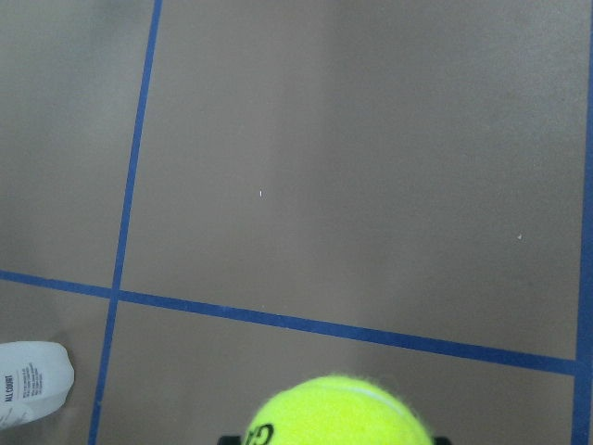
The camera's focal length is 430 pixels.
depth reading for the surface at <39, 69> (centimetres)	50.9
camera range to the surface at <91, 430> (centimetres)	41.1
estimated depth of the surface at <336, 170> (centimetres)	35.9
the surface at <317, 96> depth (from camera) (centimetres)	37.4
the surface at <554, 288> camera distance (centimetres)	29.1
